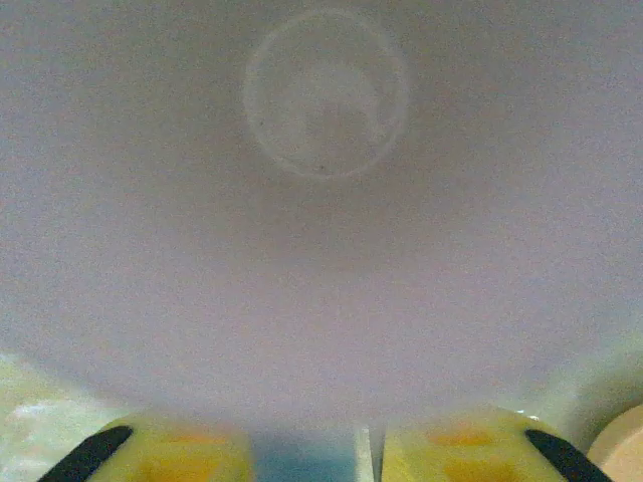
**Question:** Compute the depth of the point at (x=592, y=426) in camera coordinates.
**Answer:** 146 mm

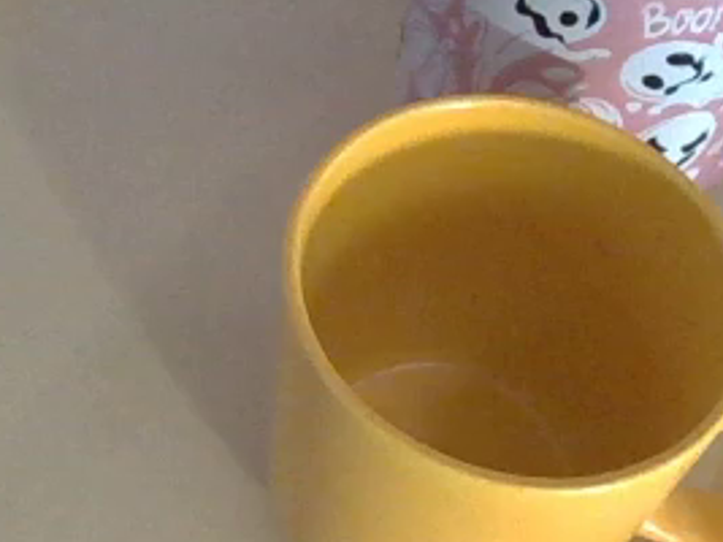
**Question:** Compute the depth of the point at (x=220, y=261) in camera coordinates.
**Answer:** 291 mm

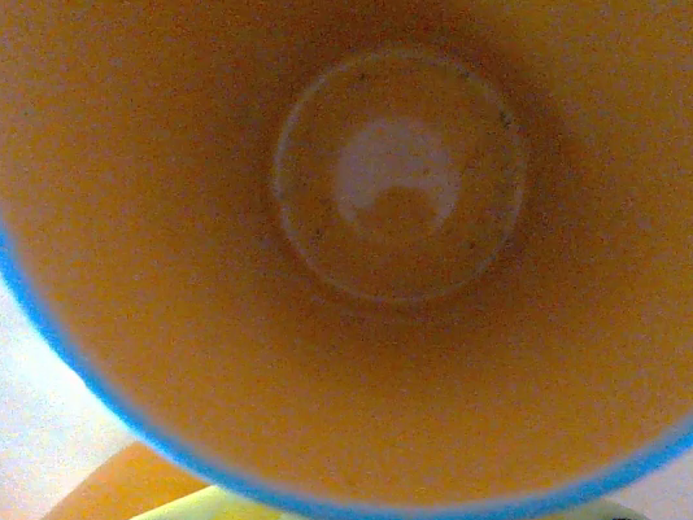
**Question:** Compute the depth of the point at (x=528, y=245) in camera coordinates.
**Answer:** 122 mm

